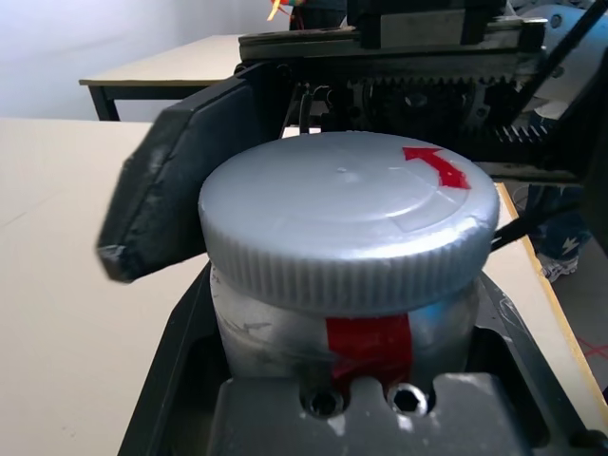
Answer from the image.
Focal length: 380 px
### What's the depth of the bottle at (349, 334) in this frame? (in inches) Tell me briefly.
2.7 inches.

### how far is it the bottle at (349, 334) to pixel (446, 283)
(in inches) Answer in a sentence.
I get 0.8 inches.

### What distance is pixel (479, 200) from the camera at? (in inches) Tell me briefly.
Depth: 2.9 inches.

